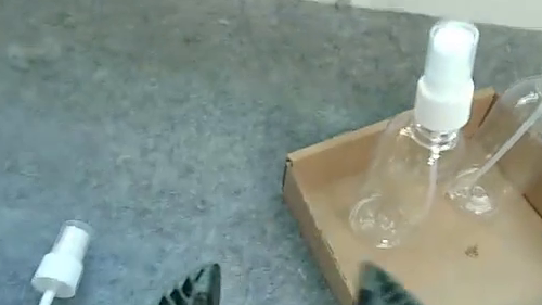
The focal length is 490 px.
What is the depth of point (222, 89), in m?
0.36
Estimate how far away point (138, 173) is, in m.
0.32
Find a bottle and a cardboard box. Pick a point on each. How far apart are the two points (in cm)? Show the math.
Bottle: at (420, 149), depth ≈ 23.2 cm
Cardboard box: at (504, 281), depth ≈ 29.0 cm
Difference in the image plane ≈ 10.1 cm
Depth difference = 29.0 - 23.2 = 5.8 cm
Total distance = √(difference in the image plane² + depth difference²) = √(10.1² + 5.8²) = 11.6 cm
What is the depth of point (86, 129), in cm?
34.1
